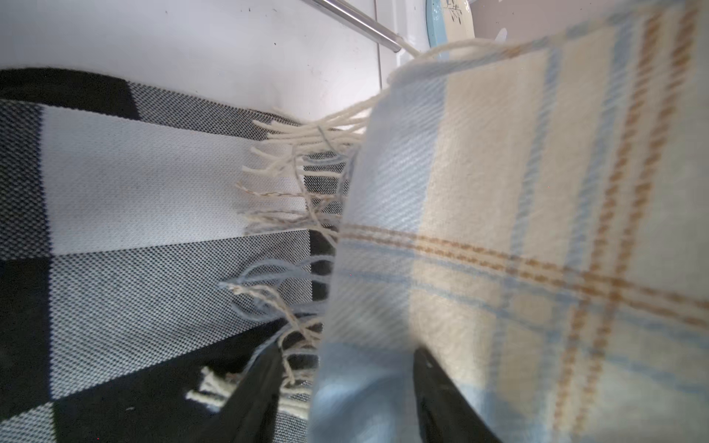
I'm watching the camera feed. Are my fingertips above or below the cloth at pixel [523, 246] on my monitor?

In the camera image, the fingertips are below the cloth at pixel [523, 246].

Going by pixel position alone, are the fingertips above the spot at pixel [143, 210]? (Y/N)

N.

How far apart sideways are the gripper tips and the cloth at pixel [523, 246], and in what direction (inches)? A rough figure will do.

Should be 2in to the right.

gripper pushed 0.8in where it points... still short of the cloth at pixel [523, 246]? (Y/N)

N.

